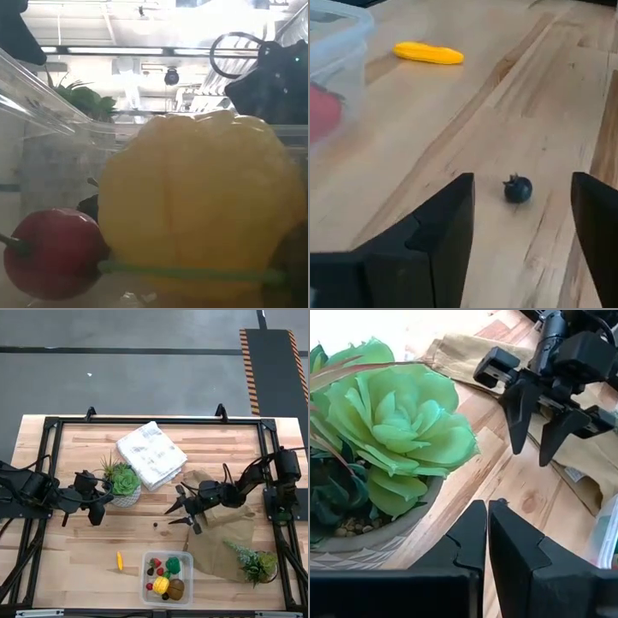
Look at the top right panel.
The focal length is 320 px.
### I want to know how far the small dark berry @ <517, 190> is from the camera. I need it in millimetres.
167 mm

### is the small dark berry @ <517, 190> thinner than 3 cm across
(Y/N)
Y

